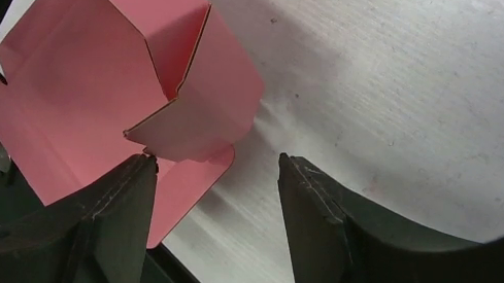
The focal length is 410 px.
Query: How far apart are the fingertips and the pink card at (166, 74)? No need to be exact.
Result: 0.04m.
